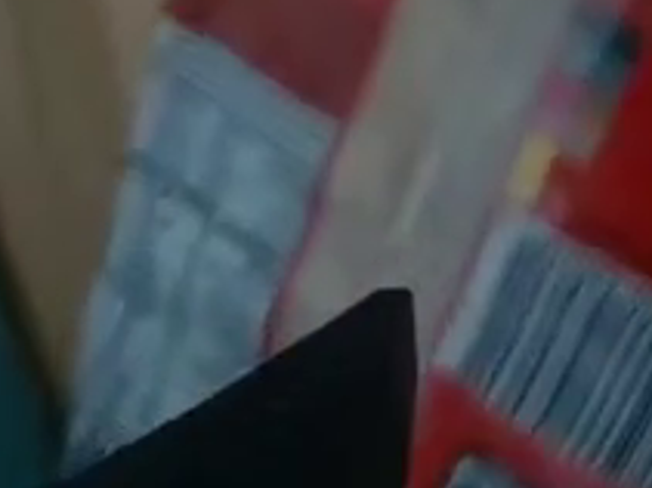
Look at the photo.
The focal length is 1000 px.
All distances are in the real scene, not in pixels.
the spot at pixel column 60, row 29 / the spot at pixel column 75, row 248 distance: 4.7 cm
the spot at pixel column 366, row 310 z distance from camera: 10.0 cm
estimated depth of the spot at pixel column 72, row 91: 22.5 cm
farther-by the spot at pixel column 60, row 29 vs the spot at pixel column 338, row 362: 13.8 cm
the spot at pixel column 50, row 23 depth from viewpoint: 22.7 cm
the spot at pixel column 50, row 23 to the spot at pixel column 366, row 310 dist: 15.0 cm
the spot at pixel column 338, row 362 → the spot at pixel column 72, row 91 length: 15.4 cm
